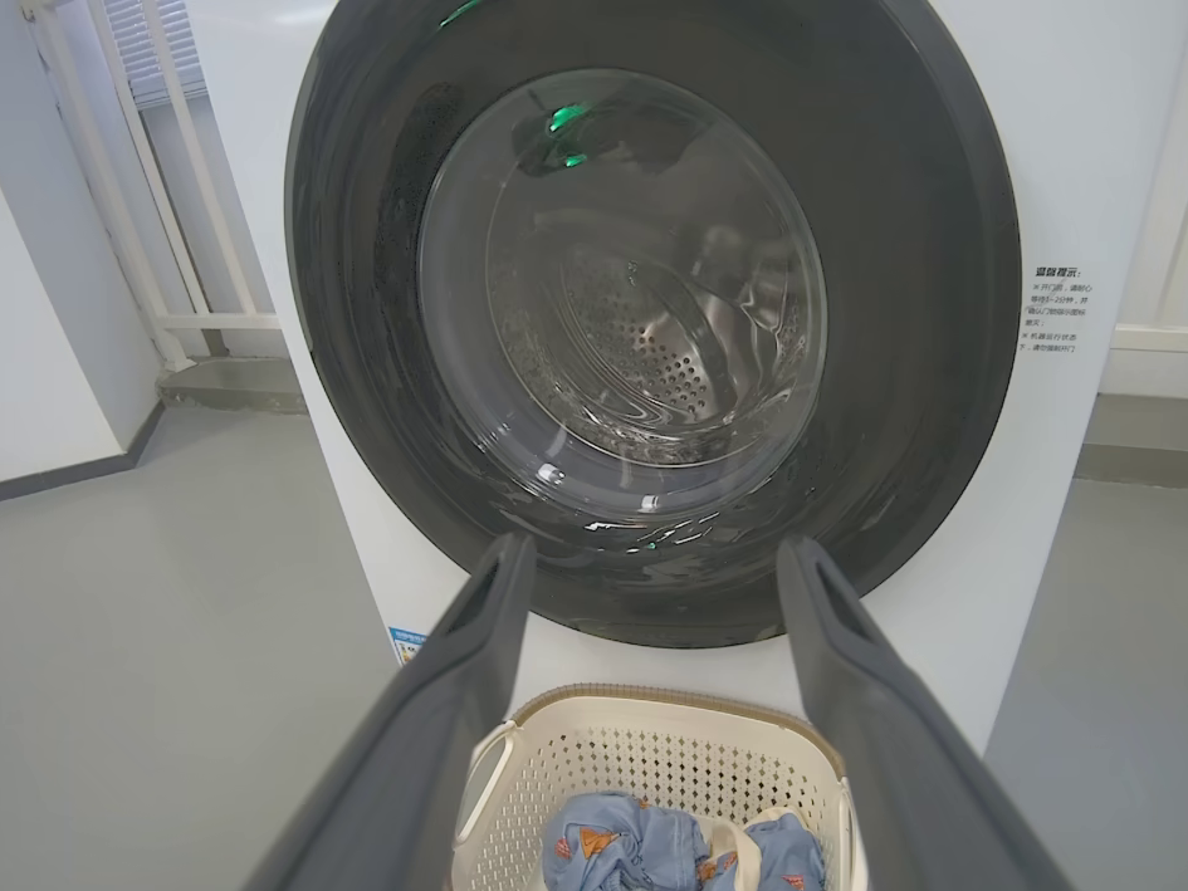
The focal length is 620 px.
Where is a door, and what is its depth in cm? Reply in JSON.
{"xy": [914, 313], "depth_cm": 31.4}
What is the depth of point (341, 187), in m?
0.400
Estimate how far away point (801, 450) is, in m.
0.394
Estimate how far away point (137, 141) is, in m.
1.304
